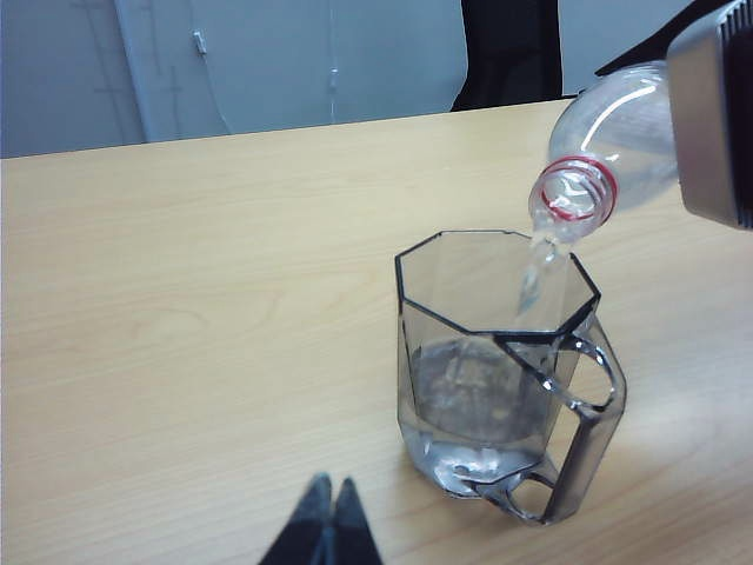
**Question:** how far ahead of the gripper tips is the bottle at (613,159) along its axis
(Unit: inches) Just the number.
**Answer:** 5.9

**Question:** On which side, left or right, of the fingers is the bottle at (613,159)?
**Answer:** right

